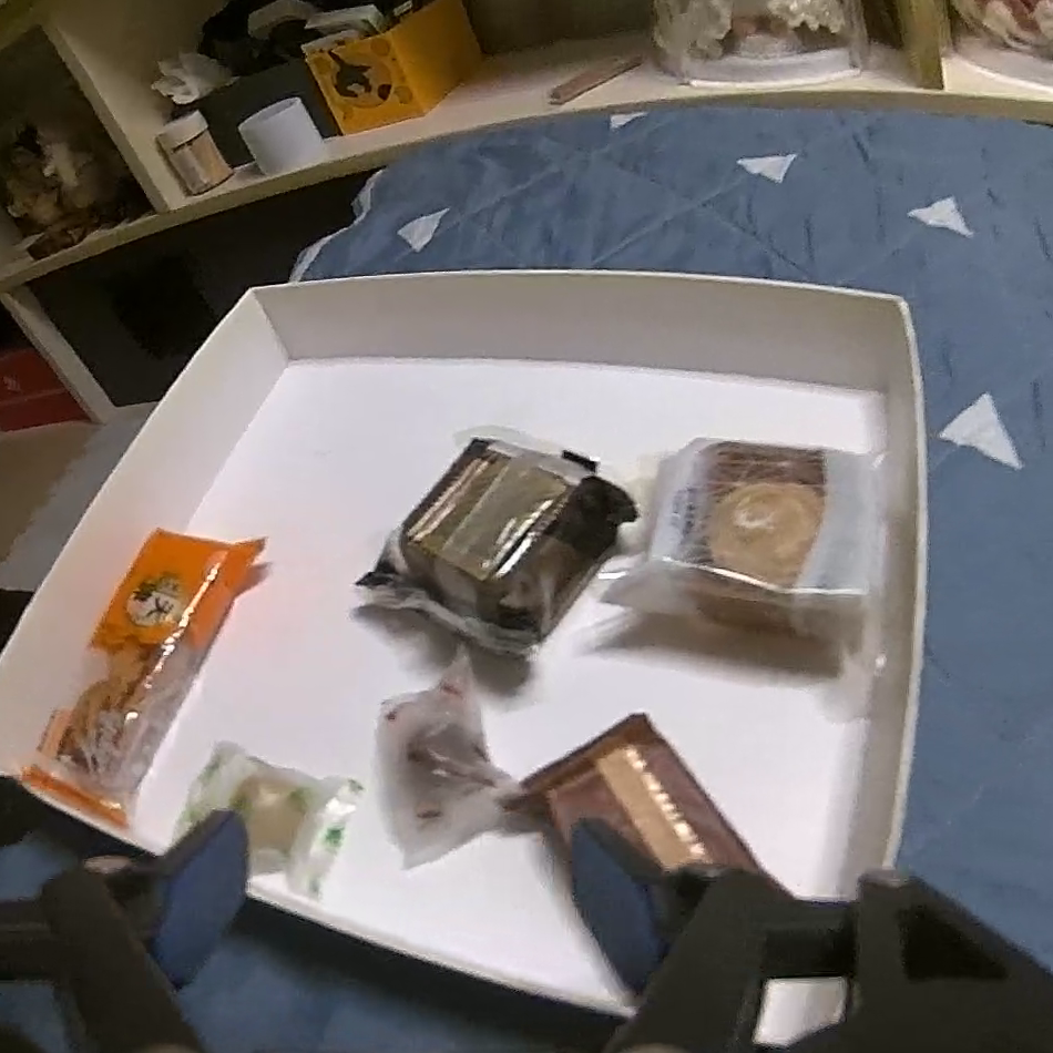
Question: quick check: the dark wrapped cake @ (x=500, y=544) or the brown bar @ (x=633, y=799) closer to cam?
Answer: brown bar

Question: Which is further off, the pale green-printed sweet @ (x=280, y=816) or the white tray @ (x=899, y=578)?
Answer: pale green-printed sweet

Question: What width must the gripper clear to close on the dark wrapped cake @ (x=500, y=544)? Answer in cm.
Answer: 6.5

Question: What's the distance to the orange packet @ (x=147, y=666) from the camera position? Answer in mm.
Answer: 313

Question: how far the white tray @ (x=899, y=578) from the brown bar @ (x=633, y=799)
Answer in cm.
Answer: 11.1

